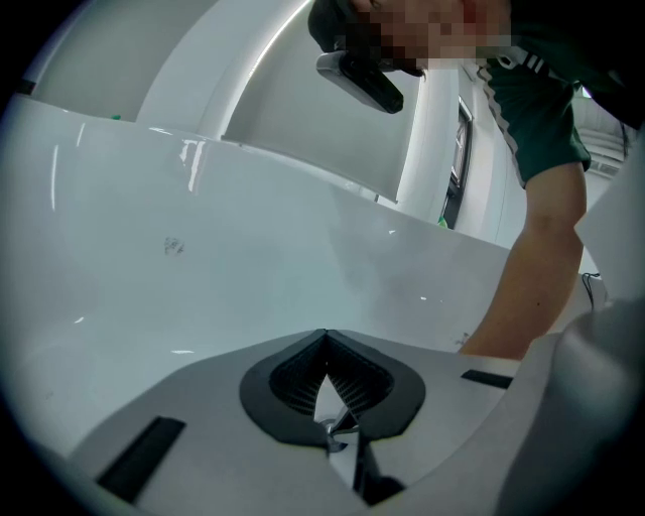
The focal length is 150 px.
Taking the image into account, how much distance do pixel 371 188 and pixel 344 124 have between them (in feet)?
0.938

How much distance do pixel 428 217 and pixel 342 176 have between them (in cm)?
39.5

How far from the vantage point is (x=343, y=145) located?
0.502 m

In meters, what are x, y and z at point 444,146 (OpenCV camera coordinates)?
(0.520, -0.483, 0.460)

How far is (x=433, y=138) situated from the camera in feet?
1.571

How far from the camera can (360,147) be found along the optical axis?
524 mm

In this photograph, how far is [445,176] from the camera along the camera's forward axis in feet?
1.622

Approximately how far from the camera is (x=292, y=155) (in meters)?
0.462

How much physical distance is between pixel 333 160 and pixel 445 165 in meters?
0.484

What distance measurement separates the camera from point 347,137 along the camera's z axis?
494mm

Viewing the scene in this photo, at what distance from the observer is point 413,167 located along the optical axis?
57.8cm

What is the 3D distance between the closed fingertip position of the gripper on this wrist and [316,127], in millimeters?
630

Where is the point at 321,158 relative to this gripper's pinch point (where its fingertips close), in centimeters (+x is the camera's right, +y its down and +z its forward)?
(-1.5, -42.1, 38.8)

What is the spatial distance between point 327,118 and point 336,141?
0.321 ft

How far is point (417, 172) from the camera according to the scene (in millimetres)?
566

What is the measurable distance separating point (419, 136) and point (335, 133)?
16.58 inches

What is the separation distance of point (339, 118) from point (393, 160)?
11.98 inches

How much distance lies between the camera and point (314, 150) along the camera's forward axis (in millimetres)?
480

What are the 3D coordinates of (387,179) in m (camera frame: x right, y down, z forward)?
(0.289, -0.360, 0.617)

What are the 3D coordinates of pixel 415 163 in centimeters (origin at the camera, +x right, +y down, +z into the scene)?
(41.9, -43.5, 56.6)
